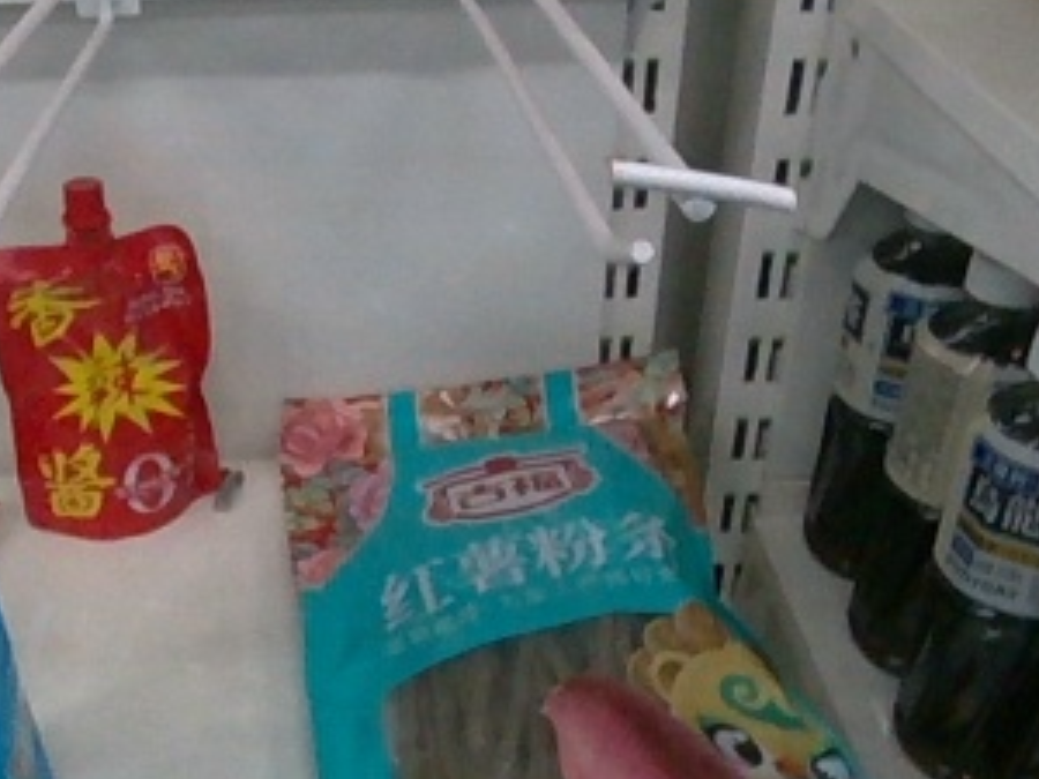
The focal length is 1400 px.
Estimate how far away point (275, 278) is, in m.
0.66
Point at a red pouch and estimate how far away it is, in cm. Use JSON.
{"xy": [102, 320], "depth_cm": 61.0}
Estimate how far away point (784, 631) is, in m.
0.69
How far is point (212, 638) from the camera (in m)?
0.59
